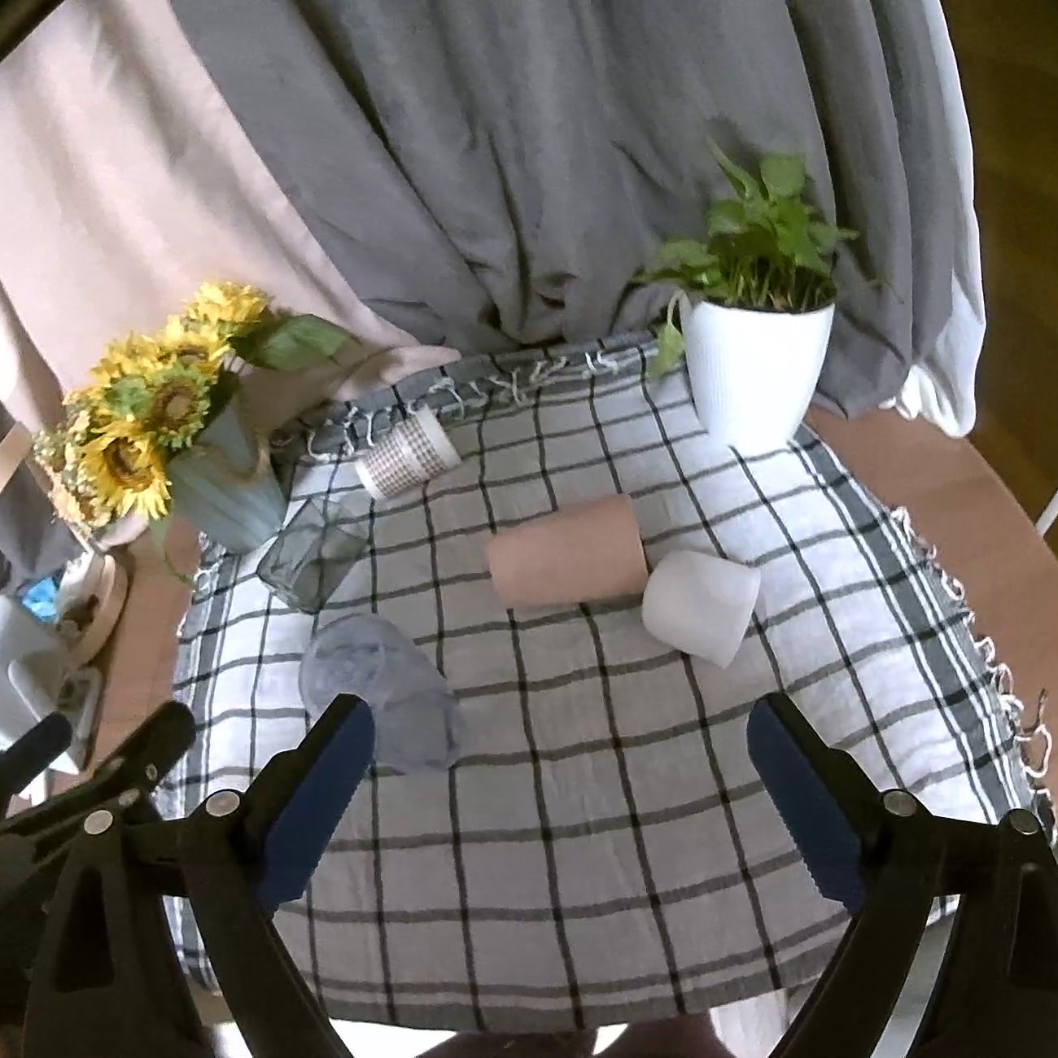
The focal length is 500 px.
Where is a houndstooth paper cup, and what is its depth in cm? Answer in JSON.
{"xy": [414, 453], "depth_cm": 45.9}
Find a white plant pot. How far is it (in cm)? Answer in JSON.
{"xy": [754, 365], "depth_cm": 37.0}
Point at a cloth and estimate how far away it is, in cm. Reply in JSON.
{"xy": [604, 865], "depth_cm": 26.5}
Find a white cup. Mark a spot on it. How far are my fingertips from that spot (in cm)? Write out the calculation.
Where the fingertips would meet: pixel (564, 697), depth ~ 12.9 cm
White cup: pixel (699, 601), depth ~ 30.4 cm
Forward = object depth - fingertip depth = 30.4 - 12.9 = 17.5 cm
Right of the fingertips ~ 8.6 cm
Down from the fingertips ~ -1.1 cm
Total distance = sqrt(forward**2 + right**2 + down**2) = sqrt(17.5**2 + 8.6**2 + (-1.1)**2) = 19.5 cm
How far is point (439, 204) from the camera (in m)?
0.388
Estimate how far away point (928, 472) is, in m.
0.411
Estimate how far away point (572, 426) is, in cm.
51.7
